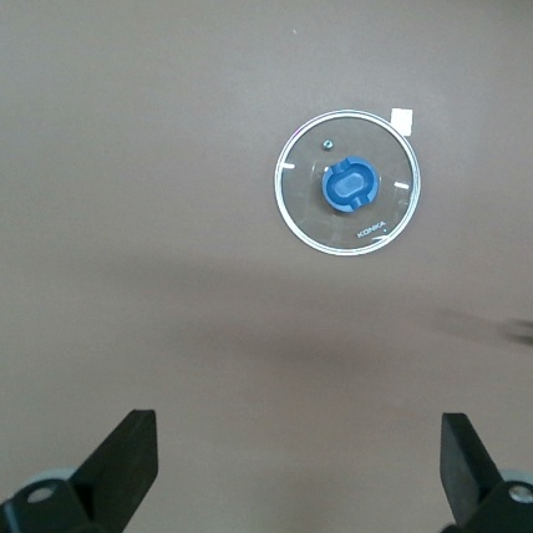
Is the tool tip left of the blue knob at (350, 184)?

Yes

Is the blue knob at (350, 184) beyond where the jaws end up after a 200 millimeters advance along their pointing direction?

Yes

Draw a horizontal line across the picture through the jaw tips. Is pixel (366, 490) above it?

No.

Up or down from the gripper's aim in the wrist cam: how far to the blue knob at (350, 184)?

Approximately 89 millimeters up.

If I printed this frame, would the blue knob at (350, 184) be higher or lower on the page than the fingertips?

In the frame, the blue knob at (350, 184) appears higher than the fingertips.

